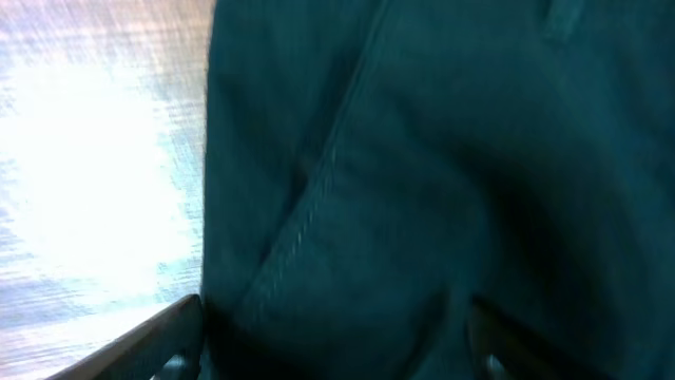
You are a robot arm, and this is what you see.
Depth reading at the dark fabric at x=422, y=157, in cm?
11.8 centimetres
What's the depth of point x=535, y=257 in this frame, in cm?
12.5 centimetres
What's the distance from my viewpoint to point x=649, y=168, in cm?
13.0 centimetres
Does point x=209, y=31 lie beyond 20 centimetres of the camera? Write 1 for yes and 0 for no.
0
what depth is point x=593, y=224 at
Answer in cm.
12.7 centimetres
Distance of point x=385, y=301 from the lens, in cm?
11.6 centimetres
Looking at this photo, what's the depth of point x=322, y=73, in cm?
11.3 centimetres
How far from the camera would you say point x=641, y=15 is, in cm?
12.7 centimetres
